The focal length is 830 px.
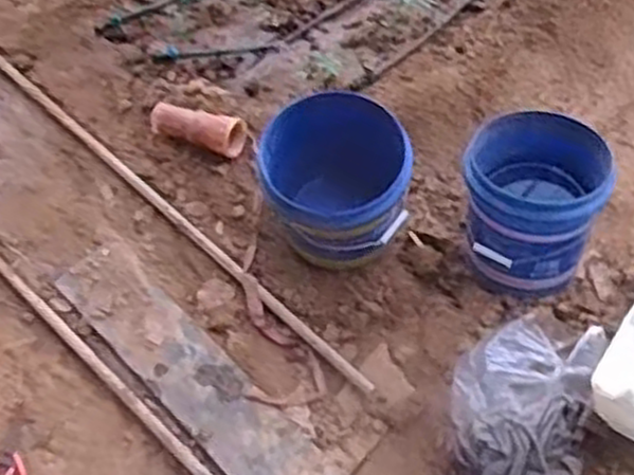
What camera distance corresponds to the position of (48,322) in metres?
1.677

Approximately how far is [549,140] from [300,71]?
0.713m

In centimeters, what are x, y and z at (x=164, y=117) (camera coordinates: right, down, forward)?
(-31.1, -25.2, 179.4)

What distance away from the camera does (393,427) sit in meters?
1.516

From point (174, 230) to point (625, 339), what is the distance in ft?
3.113

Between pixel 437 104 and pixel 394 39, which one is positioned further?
pixel 394 39

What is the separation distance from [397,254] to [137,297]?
512mm

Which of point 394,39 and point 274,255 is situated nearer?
point 274,255

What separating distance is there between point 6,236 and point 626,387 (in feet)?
4.040

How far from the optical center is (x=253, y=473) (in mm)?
1507

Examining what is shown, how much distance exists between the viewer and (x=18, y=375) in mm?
1635

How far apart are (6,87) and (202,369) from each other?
831 millimetres

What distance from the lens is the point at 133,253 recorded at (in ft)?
5.664

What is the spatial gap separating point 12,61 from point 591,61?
4.371 ft

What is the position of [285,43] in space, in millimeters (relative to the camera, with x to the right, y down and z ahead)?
(-69, -463, 2002)

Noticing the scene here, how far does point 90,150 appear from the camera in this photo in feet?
6.078

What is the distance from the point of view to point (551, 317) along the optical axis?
5.063ft

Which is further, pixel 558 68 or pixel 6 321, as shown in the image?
pixel 558 68

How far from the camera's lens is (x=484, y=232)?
1.502 meters

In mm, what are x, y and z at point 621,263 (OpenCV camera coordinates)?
(617, 54, 1614)

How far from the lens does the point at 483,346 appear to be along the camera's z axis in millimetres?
1454
